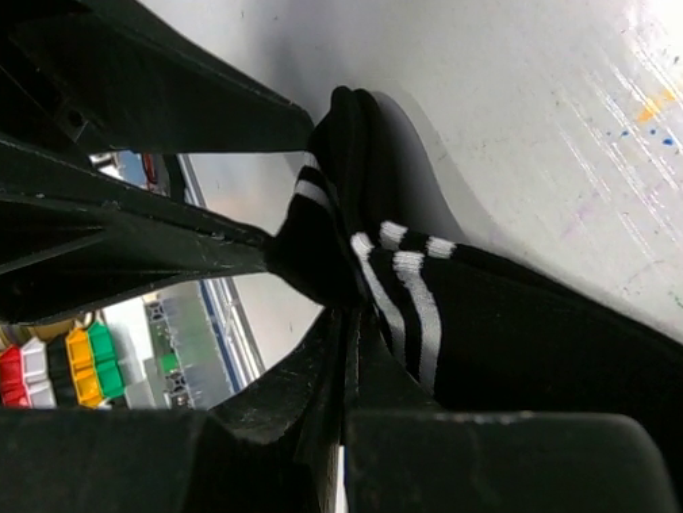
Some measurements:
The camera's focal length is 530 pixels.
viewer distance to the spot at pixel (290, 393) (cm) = 9
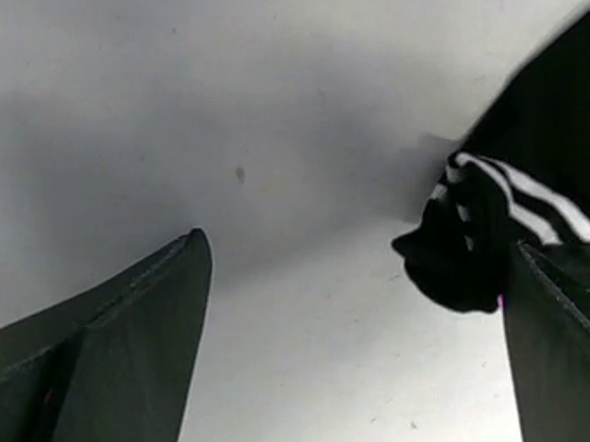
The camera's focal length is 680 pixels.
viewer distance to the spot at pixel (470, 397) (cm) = 24
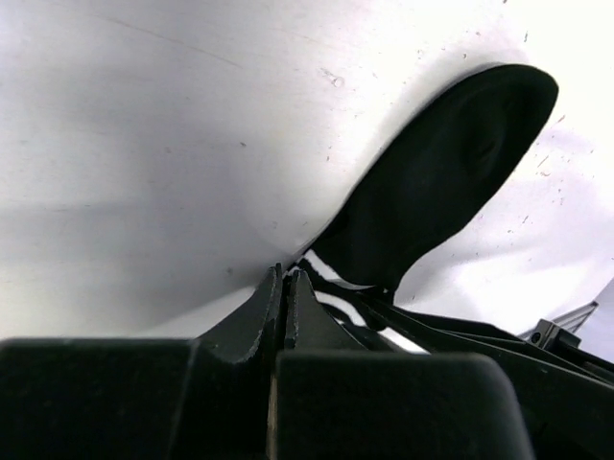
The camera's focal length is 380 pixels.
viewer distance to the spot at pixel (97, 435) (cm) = 3
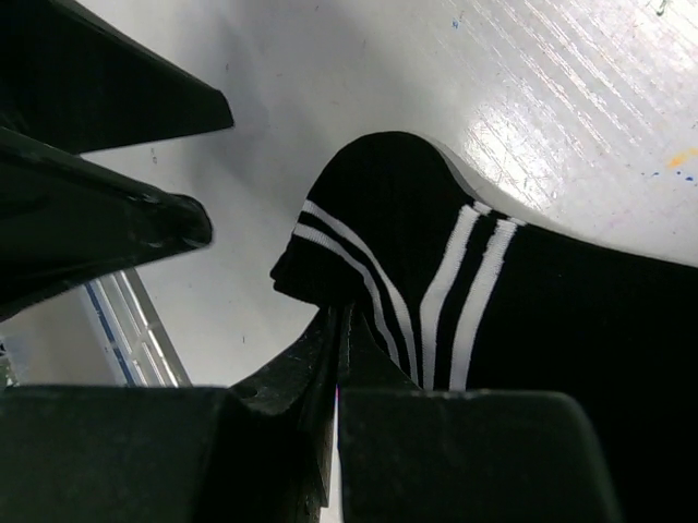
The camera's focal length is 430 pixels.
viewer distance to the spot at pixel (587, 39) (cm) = 10
